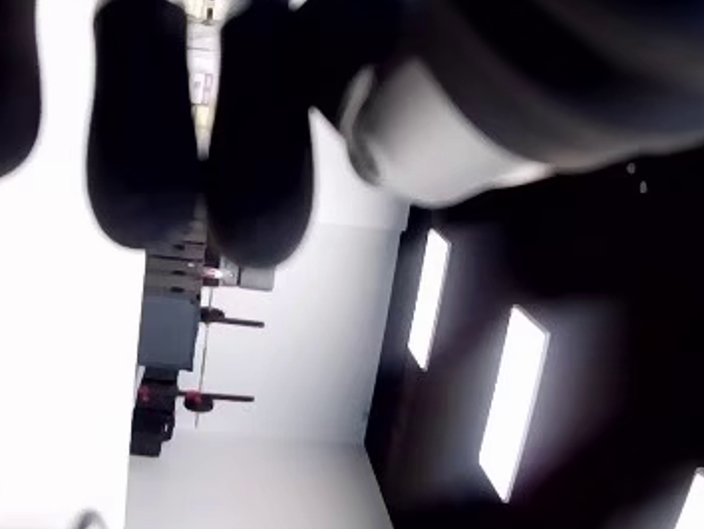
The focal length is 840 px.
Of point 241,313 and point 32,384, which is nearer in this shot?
point 32,384

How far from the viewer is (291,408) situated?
12.473 feet

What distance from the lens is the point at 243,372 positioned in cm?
370.1

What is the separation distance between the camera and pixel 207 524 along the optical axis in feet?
10.305

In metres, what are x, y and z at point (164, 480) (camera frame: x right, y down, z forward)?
(-0.751, 0.898, 3.281)

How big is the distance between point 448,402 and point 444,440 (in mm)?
154

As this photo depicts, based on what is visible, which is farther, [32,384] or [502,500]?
[502,500]

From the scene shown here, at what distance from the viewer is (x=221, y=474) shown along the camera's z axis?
134.98 inches

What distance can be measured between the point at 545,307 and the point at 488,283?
382 mm

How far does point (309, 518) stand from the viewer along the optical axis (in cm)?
333.1

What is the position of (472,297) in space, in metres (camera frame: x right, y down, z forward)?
(0.488, 0.136, 3.351)

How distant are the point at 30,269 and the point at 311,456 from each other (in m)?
3.610

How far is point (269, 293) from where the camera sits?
3.570 meters

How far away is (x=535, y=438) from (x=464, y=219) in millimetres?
1056

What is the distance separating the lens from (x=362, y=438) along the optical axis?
3898 millimetres

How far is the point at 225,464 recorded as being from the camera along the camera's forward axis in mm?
3487

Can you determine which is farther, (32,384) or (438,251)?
(438,251)

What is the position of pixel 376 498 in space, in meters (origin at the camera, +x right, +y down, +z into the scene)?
(0.126, 1.028, 3.555)

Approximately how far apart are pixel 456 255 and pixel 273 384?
1.003m

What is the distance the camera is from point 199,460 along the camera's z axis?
3471mm

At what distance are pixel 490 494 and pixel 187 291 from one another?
1358 millimetres
